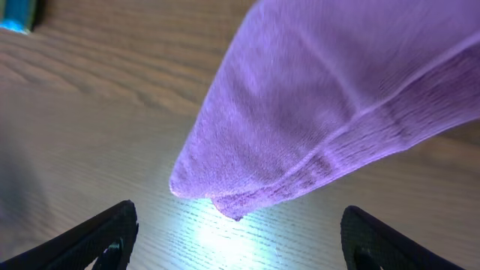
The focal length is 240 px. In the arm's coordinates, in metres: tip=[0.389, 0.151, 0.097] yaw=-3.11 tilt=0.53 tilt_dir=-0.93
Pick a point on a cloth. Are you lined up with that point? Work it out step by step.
Cloth: at (347, 79)
Spot straight below the gripper: (275, 182)
Gap right in the image ≈ 0.047 m
Gap up in the image ≈ 0.073 m
Image right, in the arm's axes = (cos(yaw), sin(yaw)) = (cos(-3.11), sin(-3.11)) = (-1.000, -0.032)
Image up, in the arm's axes = (-sin(yaw), cos(yaw)) = (0.032, -1.000)
Move = gap right × image right + gap up × image up = 0.047 × (-1.000, -0.032) + 0.073 × (0.032, -1.000) = (-0.045, -0.075) m
Target = tip + move = (0.389, 0.151) + (-0.045, -0.075) = (0.344, 0.076) m
Length of the move = √((-0.045)² + (-0.075)²) = 0.087 m
Lined up (within 0.02 m)? 0.087 ≥ 0.02, so no
